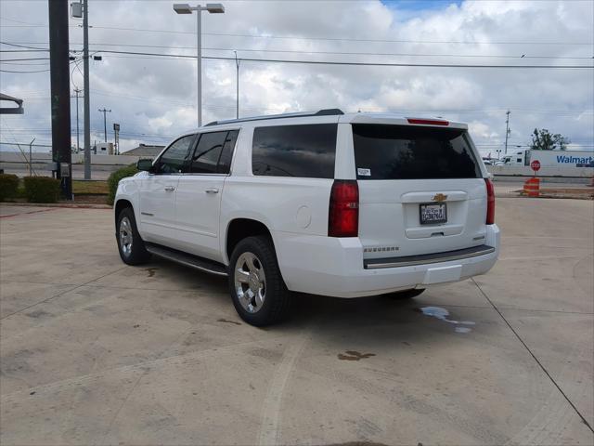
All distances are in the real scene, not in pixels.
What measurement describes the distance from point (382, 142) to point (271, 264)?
55.6 inches

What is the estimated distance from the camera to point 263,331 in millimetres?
4781

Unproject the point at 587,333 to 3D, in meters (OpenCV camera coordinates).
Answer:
(2.82, 1.07, 5.00)

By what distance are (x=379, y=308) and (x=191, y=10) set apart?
54.4ft

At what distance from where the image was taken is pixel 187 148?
6094 millimetres

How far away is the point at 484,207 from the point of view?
4875mm

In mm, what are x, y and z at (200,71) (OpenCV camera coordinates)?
(-3716, -5813, 19734)

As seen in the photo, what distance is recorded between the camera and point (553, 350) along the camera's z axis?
4512 millimetres

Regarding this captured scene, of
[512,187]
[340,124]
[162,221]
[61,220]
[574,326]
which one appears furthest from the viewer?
[512,187]

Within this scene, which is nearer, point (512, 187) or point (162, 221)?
point (162, 221)

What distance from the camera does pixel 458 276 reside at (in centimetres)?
446

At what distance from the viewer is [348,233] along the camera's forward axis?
3961 millimetres

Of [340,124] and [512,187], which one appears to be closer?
[340,124]

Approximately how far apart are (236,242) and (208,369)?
161cm

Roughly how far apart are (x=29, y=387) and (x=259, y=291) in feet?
6.53

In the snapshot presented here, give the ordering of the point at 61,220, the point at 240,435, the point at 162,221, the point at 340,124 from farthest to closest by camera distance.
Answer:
1. the point at 61,220
2. the point at 162,221
3. the point at 340,124
4. the point at 240,435

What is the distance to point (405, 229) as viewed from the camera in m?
4.21

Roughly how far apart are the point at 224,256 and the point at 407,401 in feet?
8.16

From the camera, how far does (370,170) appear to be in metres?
4.13

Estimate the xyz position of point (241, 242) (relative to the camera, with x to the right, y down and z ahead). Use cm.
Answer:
(-52, 18, 489)

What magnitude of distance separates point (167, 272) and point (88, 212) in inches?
326

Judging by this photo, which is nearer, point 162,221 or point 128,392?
point 128,392

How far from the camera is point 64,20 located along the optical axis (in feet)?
53.9
